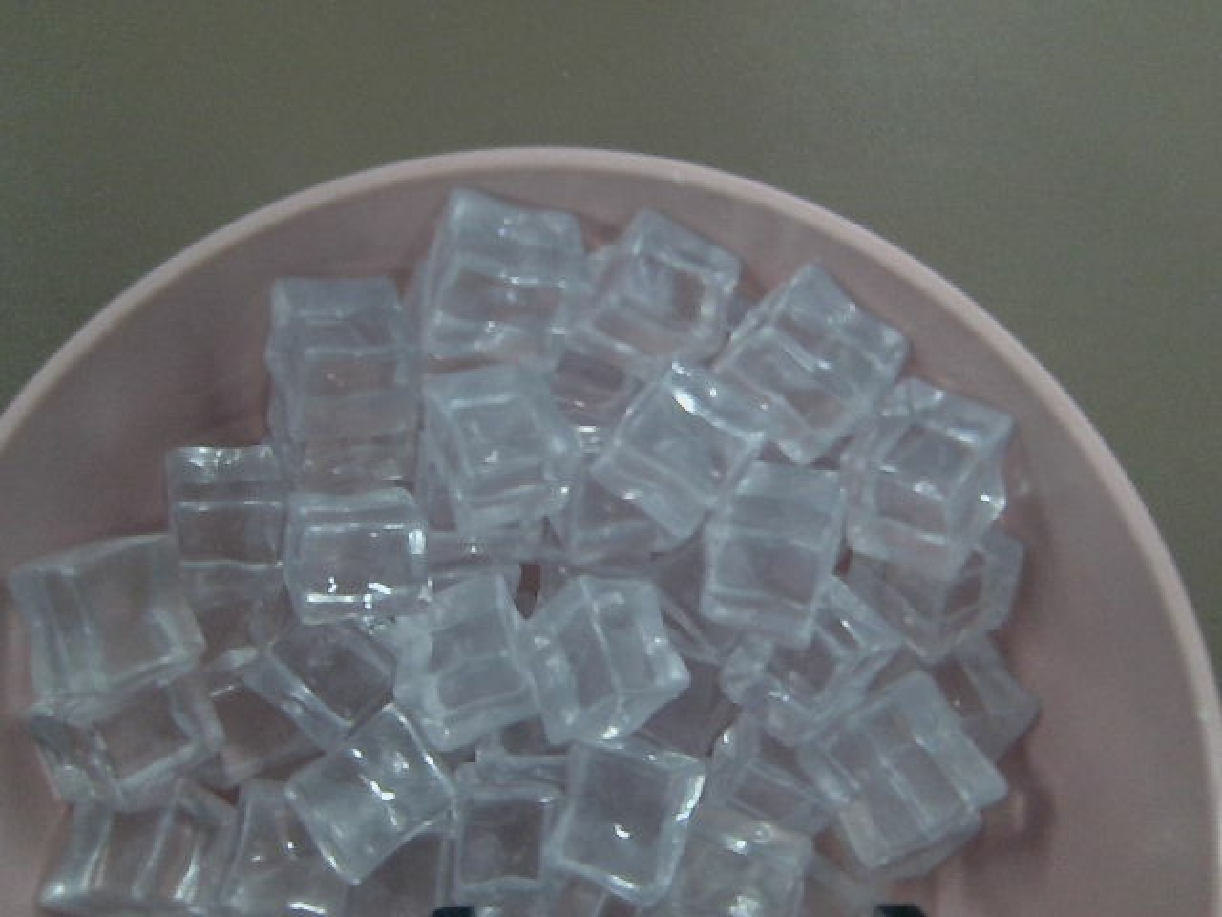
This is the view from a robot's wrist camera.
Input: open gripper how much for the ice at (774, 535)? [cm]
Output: 2.4
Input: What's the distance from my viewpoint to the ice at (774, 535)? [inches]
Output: 6.2
